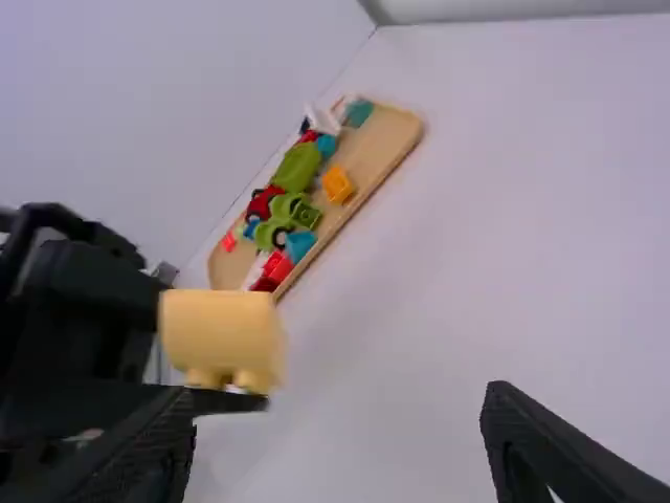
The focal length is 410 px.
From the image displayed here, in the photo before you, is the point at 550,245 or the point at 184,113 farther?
the point at 184,113

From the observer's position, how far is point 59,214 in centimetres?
16.4

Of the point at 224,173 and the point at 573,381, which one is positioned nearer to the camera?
the point at 573,381

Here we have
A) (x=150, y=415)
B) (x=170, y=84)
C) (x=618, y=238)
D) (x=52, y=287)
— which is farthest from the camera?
(x=170, y=84)

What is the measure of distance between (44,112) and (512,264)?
2.387 ft

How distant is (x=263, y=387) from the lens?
13.3 centimetres

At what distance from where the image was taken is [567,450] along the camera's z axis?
62mm

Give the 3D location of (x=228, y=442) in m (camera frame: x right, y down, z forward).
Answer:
(-0.116, 0.201, 0.441)

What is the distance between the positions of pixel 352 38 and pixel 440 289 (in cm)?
62.3

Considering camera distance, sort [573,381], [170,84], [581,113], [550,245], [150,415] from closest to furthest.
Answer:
1. [150,415]
2. [573,381]
3. [550,245]
4. [581,113]
5. [170,84]

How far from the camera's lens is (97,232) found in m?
0.181

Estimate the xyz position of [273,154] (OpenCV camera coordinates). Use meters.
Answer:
(-0.124, -0.201, 0.812)

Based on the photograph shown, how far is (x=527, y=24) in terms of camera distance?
467mm

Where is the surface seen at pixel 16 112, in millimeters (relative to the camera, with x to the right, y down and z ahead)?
(-501, -225, 636)

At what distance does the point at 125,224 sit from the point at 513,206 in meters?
0.686

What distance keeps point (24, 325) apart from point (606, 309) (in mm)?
295

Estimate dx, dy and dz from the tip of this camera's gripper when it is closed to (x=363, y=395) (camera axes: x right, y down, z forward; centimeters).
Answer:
(2.3, 8.3, 25.3)

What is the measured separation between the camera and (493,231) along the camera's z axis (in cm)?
34.3

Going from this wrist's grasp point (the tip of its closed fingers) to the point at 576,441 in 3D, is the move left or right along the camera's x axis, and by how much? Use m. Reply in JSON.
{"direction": "right", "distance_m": 0.037}

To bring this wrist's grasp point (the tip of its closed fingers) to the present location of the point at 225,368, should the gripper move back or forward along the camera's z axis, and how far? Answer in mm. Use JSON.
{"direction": "forward", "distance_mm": 34}

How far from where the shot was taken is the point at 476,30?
533 millimetres

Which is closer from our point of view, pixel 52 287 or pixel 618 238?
pixel 52 287

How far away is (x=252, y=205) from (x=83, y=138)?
0.312 meters

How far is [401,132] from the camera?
20.47 inches

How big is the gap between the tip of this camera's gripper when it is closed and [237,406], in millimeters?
57

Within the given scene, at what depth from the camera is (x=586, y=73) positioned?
1.194ft

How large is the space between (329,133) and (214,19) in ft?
0.993
